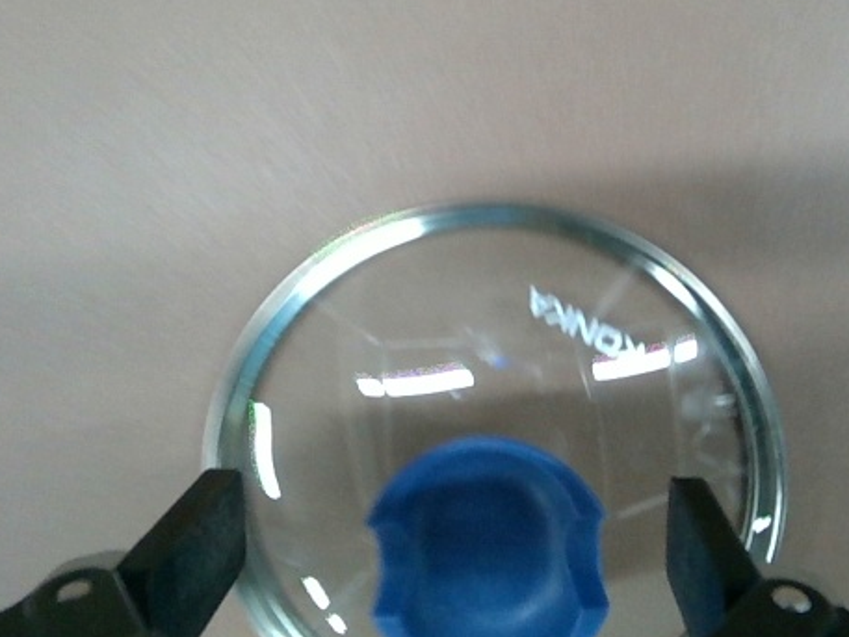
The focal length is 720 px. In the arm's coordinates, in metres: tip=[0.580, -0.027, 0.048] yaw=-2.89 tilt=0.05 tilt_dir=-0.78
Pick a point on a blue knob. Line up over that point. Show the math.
Blue knob: pixel (485, 526)
Where the gripper would land: (456, 517)
Error right in the image ≈ 0.007 m
Error up in the image ≈ -0.002 m
Image right, in the arm's axes = (cos(yaw), sin(yaw)) = (cos(-2.89), sin(-2.89)) = (-0.969, -0.249)
Image up, in the arm's axes = (-sin(yaw), cos(yaw)) = (0.249, -0.969)
Move = error right × image right + error up × image up = 0.007 × (-0.969, -0.249) + (-0.002) × (0.249, -0.969) = (-0.007, 0.000) m
Goal = tip + move = (0.580, -0.027) + (-0.007, 0.000) = (0.573, -0.027) m
Length of the move = √((-0.007)² + 0.000²) = 0.007 m
Lined up to begin with (within 0.02 m)? 0.007 < 0.02, so yes
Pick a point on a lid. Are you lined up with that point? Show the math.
Lid: pixel (535, 325)
Where the gripper would land: (456, 517)
Error right in the image ≈ 0.019 m
Error up in the image ≈ 0.035 m
Image right, in the arm's axes = (cos(yaw), sin(yaw)) = (cos(-2.89), sin(-2.89)) = (-0.969, -0.249)
Image up, in the arm's axes = (-sin(yaw), cos(yaw)) = (0.249, -0.969)
Move = error right × image right + error up × image up = 0.019 × (-0.969, -0.249) + 0.035 × (0.249, -0.969) = (-0.010, -0.039) m
Goal = tip + move = (0.580, -0.027) + (-0.010, -0.039) = (0.570, -0.066) m
Length of the move = √((-0.010)² + (-0.039)²) = 0.040 m
Lined up (within 0.02 m)? 0.040 ≥ 0.02, so no
